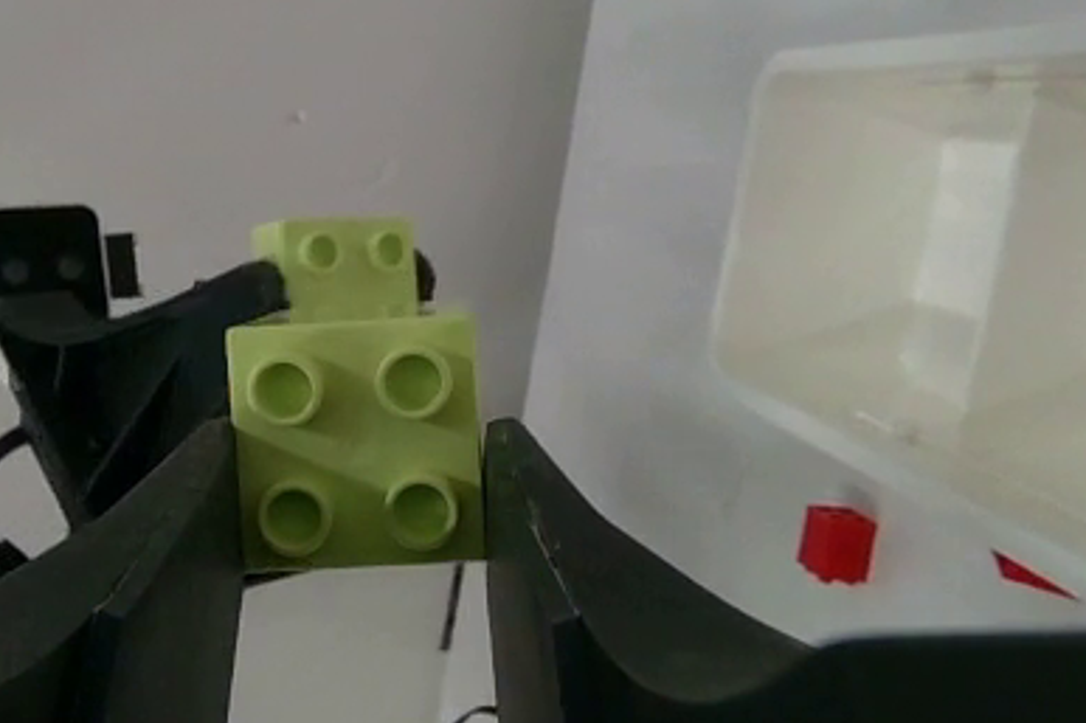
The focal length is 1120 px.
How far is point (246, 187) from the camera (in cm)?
72.7
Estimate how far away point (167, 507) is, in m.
0.108
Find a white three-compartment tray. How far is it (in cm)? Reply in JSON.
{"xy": [1011, 277], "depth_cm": 24.2}
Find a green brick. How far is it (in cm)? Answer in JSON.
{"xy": [355, 414], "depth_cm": 14.3}
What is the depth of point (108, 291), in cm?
37.0
